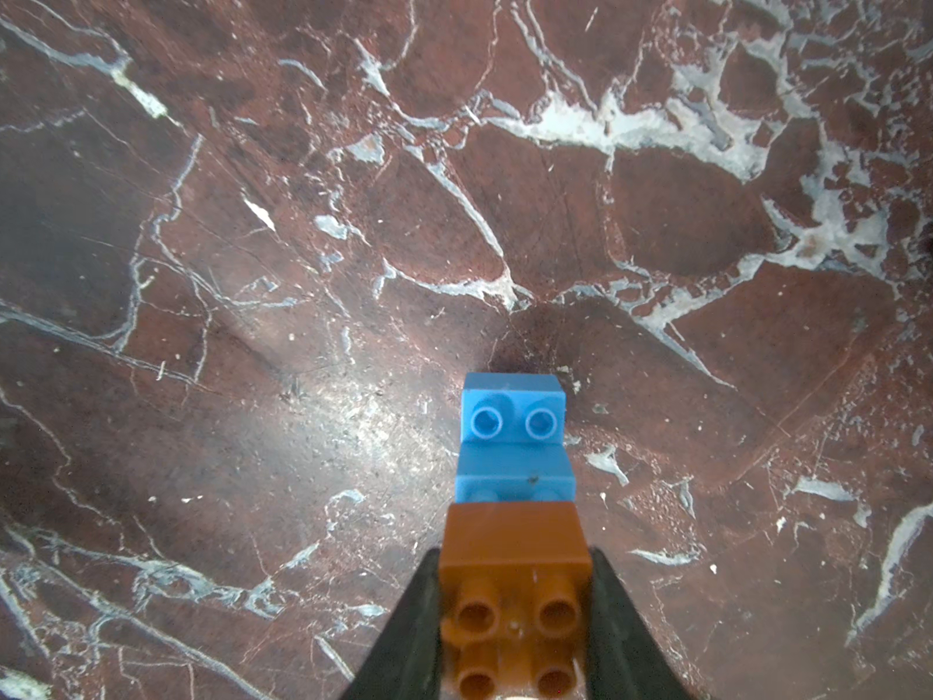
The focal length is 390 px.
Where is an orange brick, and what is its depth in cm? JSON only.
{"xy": [515, 557], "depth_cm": 8.0}
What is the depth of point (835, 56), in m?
0.151
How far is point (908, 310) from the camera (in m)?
0.177
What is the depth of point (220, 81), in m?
0.144
